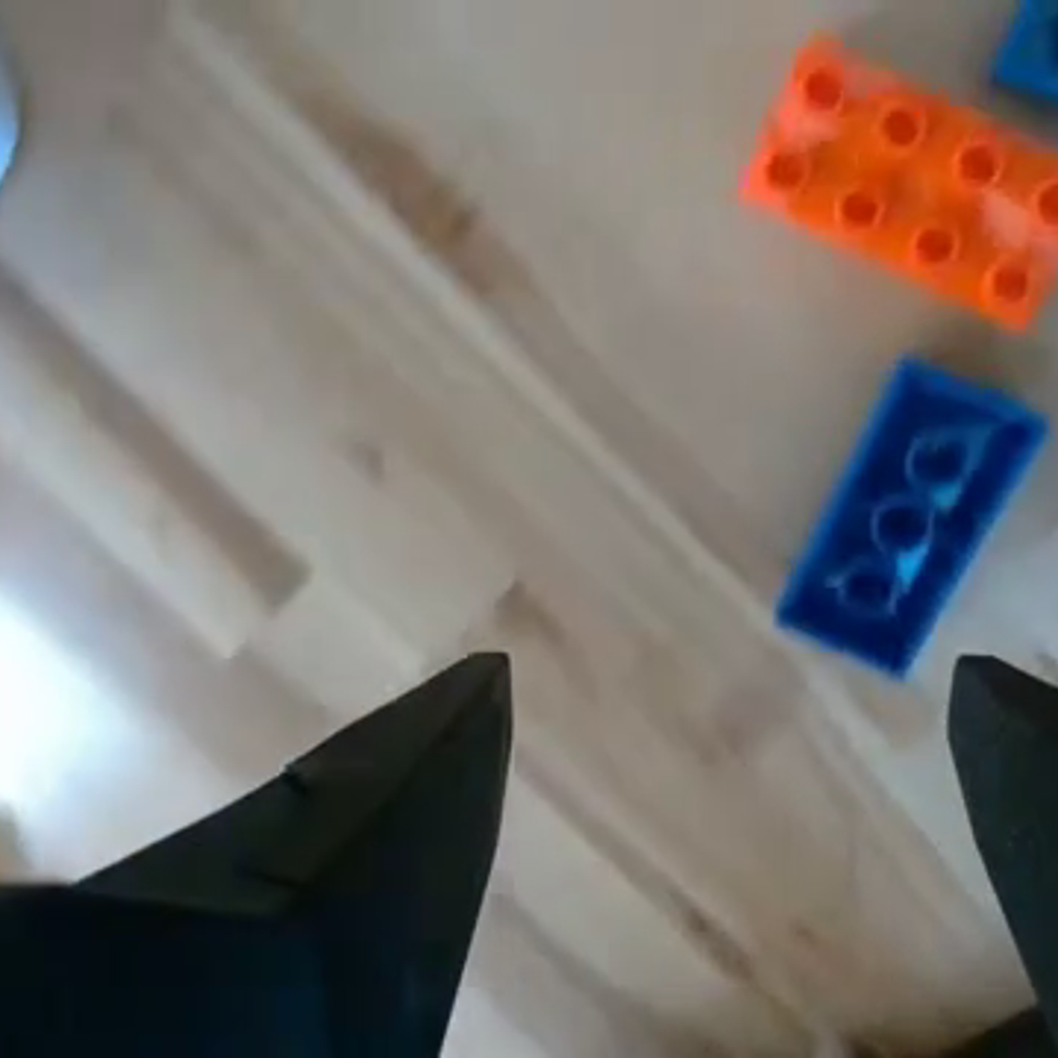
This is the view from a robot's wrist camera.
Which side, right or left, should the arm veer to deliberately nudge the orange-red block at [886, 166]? right
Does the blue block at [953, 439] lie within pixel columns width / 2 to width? yes
